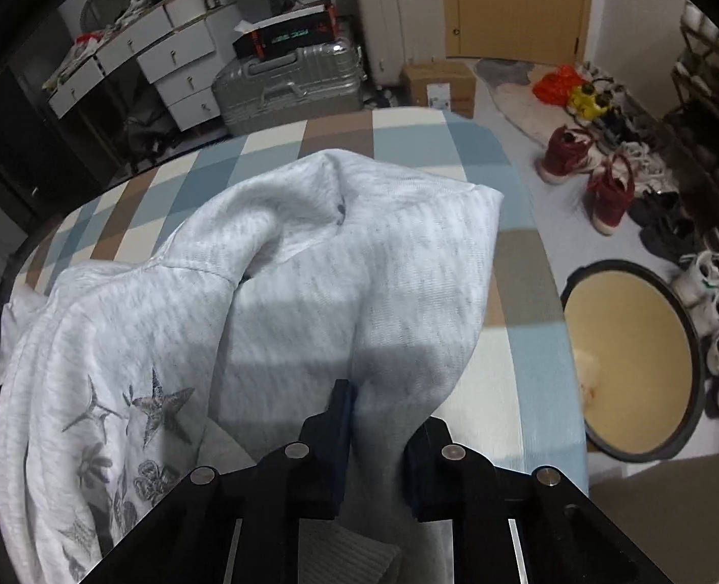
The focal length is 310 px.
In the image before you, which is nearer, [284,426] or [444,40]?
[284,426]

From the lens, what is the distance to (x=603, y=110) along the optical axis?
0.729m

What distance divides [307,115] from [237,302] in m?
0.951

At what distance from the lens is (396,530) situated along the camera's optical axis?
0.084 meters

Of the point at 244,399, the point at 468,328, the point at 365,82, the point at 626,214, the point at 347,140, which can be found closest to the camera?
the point at 468,328

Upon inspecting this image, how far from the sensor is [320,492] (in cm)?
6.1

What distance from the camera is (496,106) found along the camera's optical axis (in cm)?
93.0

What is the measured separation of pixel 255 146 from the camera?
0.262 metres

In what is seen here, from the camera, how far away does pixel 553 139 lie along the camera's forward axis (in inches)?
24.49

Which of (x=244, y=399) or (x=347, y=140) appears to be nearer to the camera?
(x=244, y=399)

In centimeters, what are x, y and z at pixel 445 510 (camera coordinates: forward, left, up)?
(5.9, -2.0, -5.2)

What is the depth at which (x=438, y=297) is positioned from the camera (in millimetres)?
100

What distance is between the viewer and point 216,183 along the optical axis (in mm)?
241

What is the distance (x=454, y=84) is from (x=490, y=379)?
1.002 meters

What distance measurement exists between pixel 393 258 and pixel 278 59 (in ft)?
3.019

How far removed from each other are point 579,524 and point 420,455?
0.152ft

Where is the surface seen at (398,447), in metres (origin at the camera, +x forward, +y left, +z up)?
(0.086, -0.011, -0.047)

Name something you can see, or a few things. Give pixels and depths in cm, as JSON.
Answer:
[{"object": "sweatshirt", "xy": [315, 286], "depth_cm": 12.6}]
